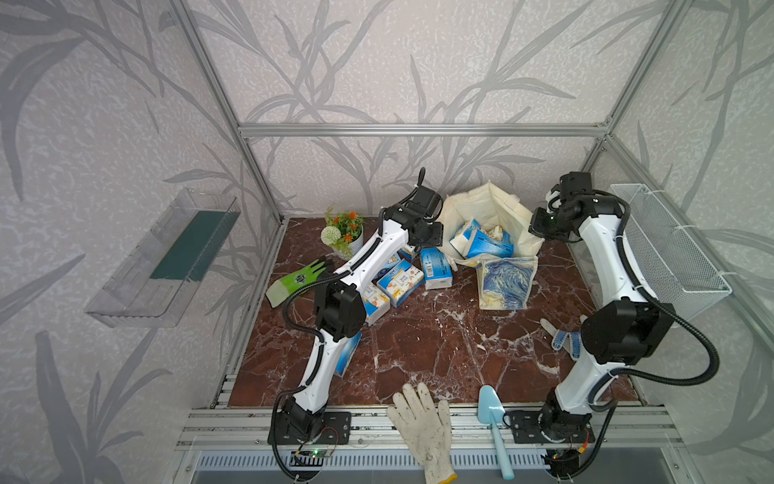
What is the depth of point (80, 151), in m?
0.519
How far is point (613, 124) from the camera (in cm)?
93.3
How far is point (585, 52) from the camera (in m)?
0.814
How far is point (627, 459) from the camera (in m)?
0.712
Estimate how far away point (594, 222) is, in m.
0.562
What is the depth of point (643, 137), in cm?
84.8
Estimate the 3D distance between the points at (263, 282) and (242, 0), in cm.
81.4
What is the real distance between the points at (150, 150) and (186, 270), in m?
0.292
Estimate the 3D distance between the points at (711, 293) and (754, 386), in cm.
19.7
